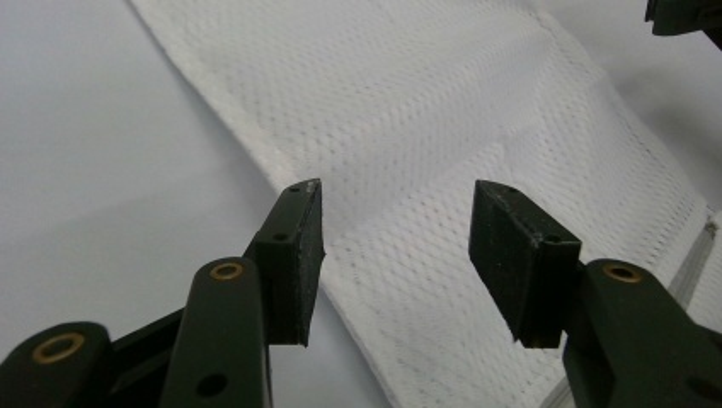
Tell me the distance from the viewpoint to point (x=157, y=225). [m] I'd say 0.144 m.
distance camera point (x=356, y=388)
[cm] About 14.2 cm from the camera.
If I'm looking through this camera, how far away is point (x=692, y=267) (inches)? 9.5 in or so.
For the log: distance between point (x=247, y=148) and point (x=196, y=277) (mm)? About 110 mm.
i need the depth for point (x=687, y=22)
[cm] Close to 22.8 cm.
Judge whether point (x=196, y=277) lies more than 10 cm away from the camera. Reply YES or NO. NO.
